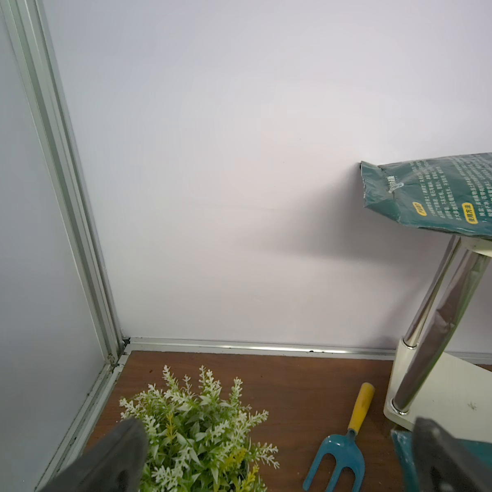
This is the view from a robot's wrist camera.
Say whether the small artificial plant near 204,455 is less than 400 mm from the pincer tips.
Yes.

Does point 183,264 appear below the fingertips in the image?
No.

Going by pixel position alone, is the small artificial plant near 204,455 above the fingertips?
No.

